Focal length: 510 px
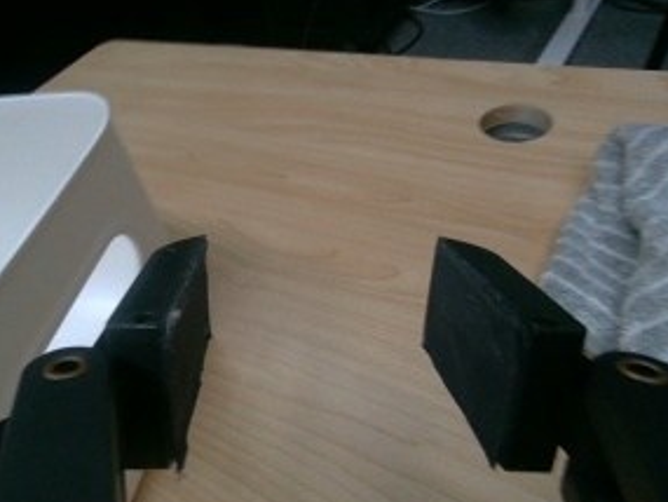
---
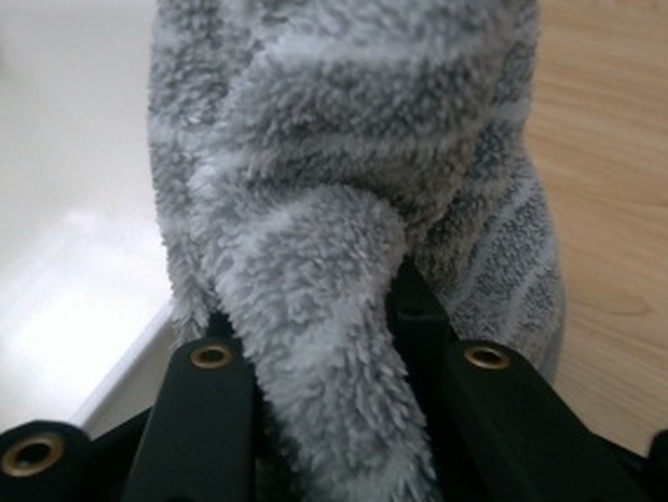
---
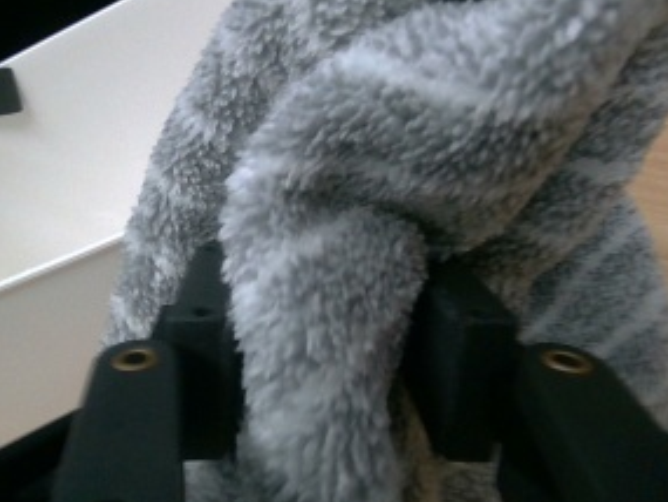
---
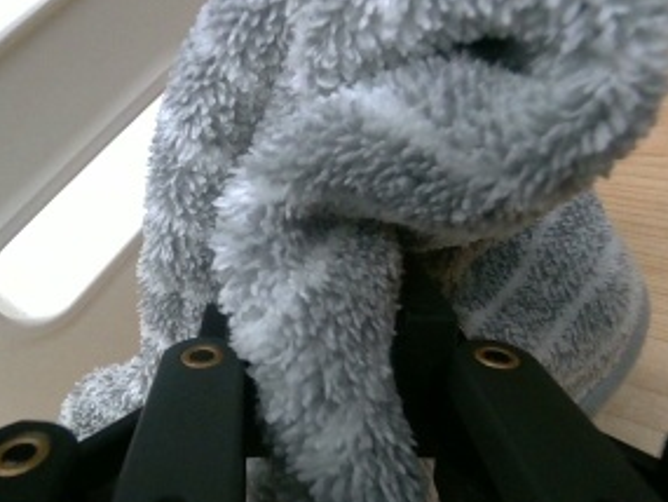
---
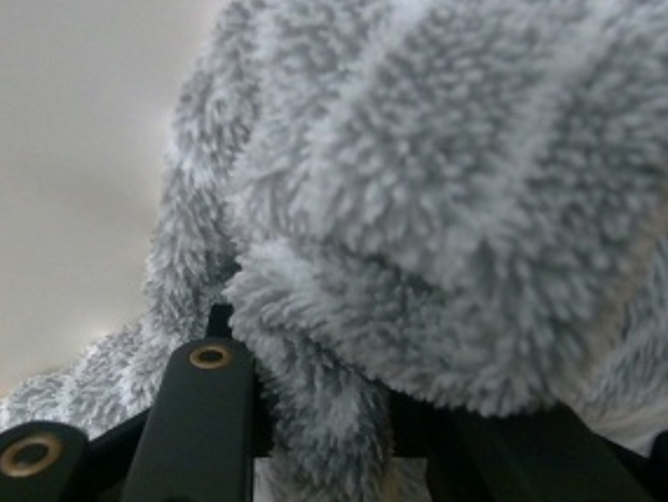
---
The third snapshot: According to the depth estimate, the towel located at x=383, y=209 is 8 cm from the camera.
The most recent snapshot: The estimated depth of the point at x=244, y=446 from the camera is 6 cm.
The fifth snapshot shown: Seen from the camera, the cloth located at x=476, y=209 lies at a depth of 6 cm.
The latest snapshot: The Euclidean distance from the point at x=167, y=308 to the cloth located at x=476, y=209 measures 6 cm.
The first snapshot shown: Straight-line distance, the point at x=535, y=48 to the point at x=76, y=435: 181 cm.
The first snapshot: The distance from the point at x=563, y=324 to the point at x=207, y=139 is 42 cm.
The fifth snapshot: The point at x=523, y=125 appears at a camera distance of 6 cm.
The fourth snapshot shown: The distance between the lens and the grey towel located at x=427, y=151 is 7 cm.
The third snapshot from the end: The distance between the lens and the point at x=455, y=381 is 7 cm.
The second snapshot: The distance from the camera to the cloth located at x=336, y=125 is 8 cm.
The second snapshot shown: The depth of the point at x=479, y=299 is 14 cm.
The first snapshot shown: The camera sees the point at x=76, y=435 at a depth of 5 cm.
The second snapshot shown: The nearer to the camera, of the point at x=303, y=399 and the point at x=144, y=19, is the point at x=303, y=399.
